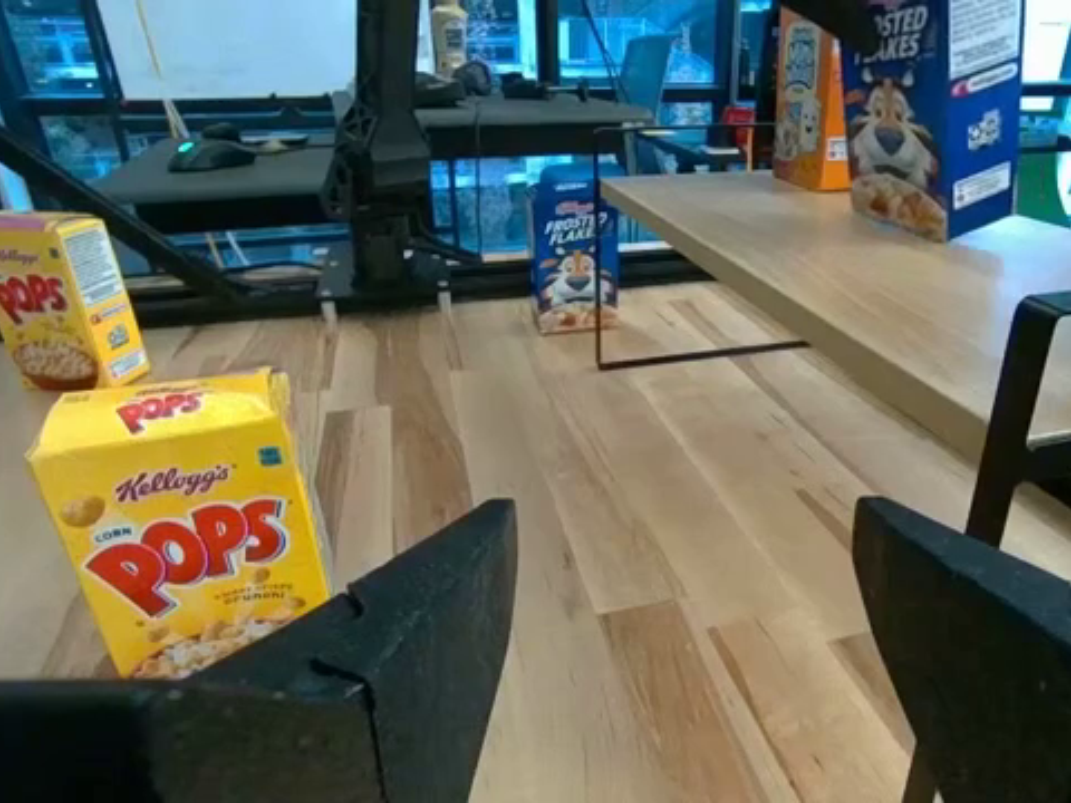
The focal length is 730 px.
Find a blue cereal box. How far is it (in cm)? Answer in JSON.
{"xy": [936, 85], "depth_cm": 32.2}
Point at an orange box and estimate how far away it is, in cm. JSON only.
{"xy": [813, 148], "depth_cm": 46.1}
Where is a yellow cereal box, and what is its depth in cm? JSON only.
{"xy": [161, 458], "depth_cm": 22.9}
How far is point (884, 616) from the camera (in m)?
0.095
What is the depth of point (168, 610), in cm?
25.2
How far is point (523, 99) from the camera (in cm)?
131.0
